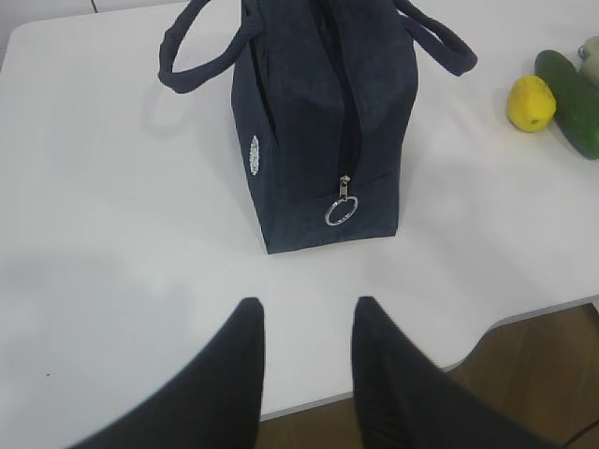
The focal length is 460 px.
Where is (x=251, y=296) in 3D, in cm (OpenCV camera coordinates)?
(-4.1, 7.5, 39.5)

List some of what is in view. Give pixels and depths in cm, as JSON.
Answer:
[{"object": "lunch bag", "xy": [318, 113], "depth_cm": 29.9}]

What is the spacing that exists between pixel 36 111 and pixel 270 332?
378mm

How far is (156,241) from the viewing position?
427 mm

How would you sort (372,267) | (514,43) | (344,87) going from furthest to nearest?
(514,43) → (372,267) → (344,87)

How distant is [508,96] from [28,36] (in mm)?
606

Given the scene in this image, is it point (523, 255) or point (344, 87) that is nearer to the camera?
point (344, 87)

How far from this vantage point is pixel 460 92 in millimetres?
540

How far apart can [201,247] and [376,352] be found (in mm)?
350

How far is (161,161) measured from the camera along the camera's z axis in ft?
1.58

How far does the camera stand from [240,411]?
85mm

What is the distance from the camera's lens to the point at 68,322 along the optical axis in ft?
1.25

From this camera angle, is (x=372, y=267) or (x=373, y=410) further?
(x=372, y=267)

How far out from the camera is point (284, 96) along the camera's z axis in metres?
0.30

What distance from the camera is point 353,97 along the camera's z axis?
0.30 meters

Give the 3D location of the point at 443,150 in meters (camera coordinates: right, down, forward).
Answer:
(0.152, -0.063, 0.489)

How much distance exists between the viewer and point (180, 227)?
17.14 inches

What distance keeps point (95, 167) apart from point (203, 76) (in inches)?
7.71
